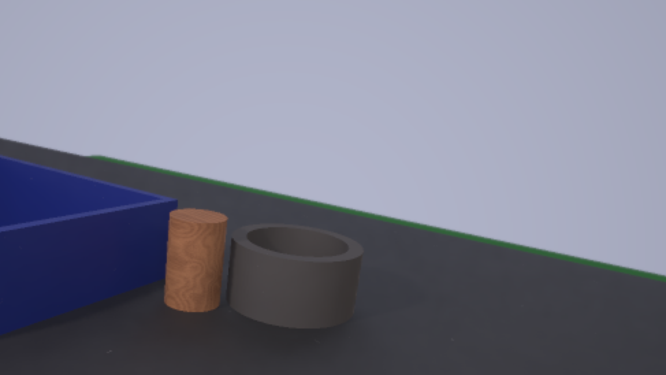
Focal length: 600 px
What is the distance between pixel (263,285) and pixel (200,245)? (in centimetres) 5.0cm
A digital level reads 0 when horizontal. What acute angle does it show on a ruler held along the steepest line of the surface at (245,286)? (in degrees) 90°
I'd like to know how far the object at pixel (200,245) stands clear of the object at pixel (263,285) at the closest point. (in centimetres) 0.6cm
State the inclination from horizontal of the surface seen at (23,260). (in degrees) 90°
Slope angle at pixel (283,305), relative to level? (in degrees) 90°
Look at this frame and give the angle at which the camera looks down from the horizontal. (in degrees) 10°
